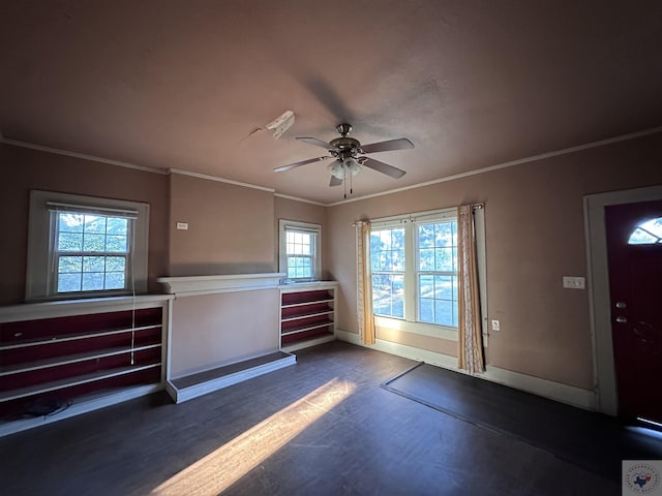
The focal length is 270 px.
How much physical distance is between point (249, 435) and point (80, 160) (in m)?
3.47

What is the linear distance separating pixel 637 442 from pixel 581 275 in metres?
1.48

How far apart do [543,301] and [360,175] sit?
2717 mm

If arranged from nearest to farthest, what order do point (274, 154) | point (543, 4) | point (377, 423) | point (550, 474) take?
point (543, 4) < point (550, 474) < point (377, 423) < point (274, 154)

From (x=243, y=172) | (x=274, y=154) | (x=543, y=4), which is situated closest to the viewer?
(x=543, y=4)

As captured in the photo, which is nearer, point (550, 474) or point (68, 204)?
point (550, 474)

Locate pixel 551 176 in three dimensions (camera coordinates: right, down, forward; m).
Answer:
(2.52, -0.82, 3.09)

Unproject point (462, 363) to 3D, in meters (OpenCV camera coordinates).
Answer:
(1.79, 1.56, 3.68)

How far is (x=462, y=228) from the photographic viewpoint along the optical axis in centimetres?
370

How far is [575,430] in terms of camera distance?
248 centimetres

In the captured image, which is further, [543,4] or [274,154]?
[274,154]

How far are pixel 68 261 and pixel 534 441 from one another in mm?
4941

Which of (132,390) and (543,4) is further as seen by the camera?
(132,390)

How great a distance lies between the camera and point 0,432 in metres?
2.41

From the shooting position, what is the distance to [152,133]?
2.60 m

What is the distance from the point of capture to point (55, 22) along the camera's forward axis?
1373 millimetres

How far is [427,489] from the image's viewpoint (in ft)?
6.10

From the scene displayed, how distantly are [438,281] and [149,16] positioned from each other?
13.4ft

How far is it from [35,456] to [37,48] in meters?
2.97

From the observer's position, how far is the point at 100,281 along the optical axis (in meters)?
3.20

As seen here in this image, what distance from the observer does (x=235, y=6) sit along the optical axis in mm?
1300

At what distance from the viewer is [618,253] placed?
2.71m

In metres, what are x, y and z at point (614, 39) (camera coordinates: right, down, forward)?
(1.58, -1.16, 1.51)
